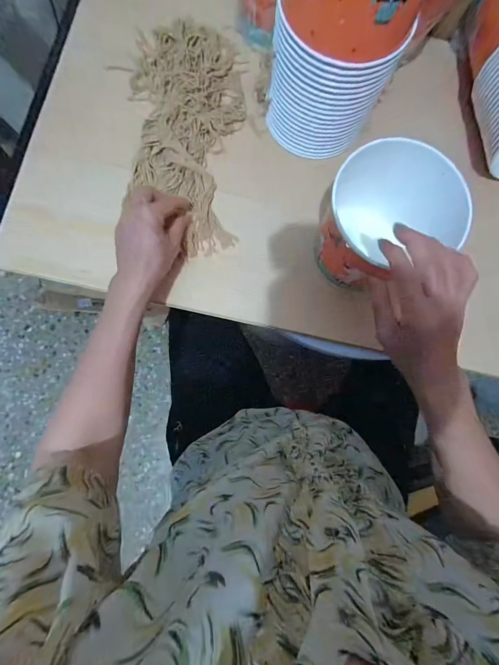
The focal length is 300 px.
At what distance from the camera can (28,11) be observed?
0.649 metres

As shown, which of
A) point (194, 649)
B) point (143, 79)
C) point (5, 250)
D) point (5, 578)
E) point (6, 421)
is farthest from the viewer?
point (6, 421)

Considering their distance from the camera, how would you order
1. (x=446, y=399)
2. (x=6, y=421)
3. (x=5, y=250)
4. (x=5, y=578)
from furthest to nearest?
(x=6, y=421) → (x=5, y=250) → (x=446, y=399) → (x=5, y=578)

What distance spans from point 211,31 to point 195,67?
0.081m

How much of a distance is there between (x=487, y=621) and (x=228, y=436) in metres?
0.330

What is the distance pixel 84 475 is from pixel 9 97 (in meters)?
0.929

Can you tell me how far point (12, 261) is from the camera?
0.462m

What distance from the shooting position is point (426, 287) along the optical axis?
0.285m

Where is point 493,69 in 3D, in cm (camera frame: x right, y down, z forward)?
(36.6, -39.4, 45.3)

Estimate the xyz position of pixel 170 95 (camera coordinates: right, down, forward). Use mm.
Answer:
(-122, -369, 470)

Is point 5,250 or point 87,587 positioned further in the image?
point 5,250

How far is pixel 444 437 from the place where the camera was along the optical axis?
324 mm

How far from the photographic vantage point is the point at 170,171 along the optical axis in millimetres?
464

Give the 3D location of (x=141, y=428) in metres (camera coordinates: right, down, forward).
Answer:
(-0.375, 0.334, 1.048)

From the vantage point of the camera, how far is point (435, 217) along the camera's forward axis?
0.382m

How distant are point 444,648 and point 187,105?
65.1 centimetres

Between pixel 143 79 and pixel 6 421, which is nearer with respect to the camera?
pixel 143 79

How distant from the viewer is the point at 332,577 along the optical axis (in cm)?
21.3

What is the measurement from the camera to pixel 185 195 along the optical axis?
0.465 m

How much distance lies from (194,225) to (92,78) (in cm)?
26.8

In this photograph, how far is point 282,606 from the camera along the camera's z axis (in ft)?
0.615

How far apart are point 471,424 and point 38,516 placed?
0.408 m

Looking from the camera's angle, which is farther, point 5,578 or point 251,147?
point 251,147
